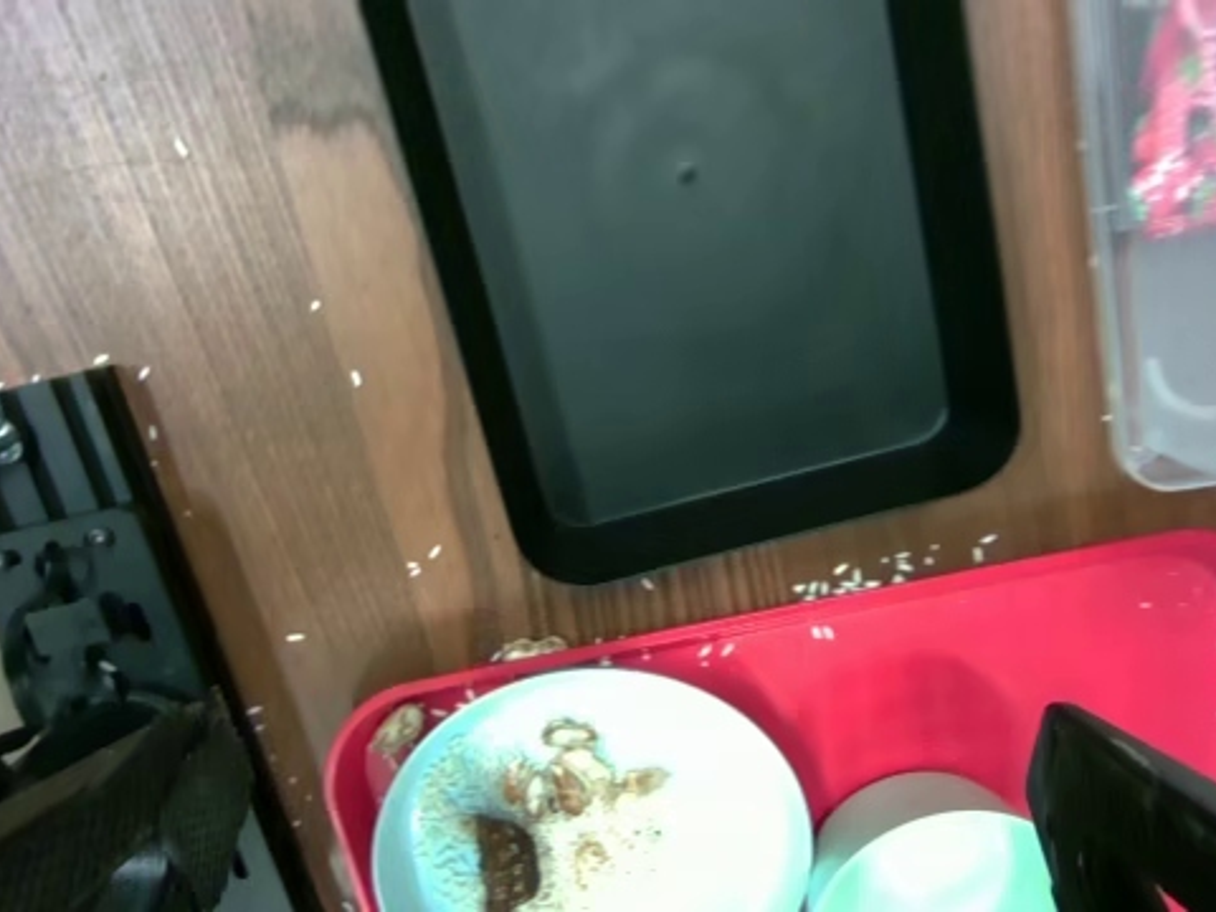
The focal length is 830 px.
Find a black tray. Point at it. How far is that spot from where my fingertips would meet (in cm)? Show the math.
Where the fingertips would meet: pixel (629, 748), depth ≈ 9.5 cm
Black tray: pixel (687, 254), depth ≈ 31.5 cm
Forward = object depth - fingertip depth = 31.5 - 9.5 = 22.0 cm
Right of the fingertips ≈ 2.0 cm
Down from the fingertips ≈ -11.1 cm
Total distance = sqrt(forward^2 + right^2 + down^2) = sqrt(22.0^2 + 2.0^2 + (-11.1)^2) = 24.7 cm
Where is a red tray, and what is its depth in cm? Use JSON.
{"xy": [1042, 632], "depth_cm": 35.8}
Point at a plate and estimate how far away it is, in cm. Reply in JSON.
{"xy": [586, 811], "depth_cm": 35.4}
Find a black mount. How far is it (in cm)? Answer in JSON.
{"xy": [67, 558], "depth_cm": 30.8}
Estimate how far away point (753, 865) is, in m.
0.362
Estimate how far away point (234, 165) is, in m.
0.301
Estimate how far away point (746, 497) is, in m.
0.336
